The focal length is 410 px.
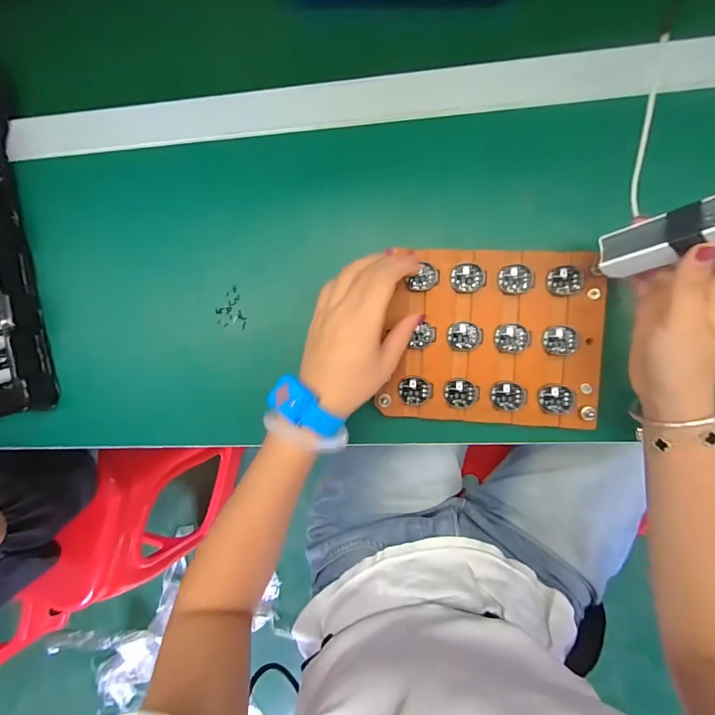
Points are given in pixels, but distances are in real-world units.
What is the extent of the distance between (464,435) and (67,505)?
59.9 centimetres

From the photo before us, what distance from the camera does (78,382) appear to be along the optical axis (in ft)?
1.660

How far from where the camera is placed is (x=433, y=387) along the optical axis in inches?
14.43

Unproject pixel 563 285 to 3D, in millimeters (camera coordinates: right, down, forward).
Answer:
(173, -60, 347)

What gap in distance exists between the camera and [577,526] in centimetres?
45.2

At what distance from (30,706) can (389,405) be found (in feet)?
6.079

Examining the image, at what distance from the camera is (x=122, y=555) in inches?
29.07

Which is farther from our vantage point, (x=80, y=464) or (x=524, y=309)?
(x=80, y=464)

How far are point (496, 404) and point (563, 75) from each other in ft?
2.375

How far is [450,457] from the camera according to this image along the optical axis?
49.1 cm

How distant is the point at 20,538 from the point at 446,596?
1.803ft

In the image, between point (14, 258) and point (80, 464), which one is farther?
point (80, 464)

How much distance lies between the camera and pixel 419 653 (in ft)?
0.872

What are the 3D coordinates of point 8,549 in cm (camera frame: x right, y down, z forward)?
(-45.1, 24.8, 53.3)

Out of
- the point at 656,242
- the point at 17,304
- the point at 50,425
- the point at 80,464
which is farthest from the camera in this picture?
the point at 80,464

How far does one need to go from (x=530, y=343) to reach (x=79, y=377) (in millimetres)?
516

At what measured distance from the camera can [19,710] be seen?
136.3 centimetres

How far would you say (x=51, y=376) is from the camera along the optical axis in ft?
1.390

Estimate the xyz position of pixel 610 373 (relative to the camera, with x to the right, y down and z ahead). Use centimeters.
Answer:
(22.8, 1.4, 37.1)

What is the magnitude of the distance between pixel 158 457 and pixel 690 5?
7.771 feet

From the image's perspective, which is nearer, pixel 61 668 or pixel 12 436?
pixel 12 436

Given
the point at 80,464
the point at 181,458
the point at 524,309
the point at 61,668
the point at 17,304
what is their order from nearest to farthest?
the point at 524,309, the point at 17,304, the point at 80,464, the point at 181,458, the point at 61,668

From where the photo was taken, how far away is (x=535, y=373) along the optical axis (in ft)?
1.165
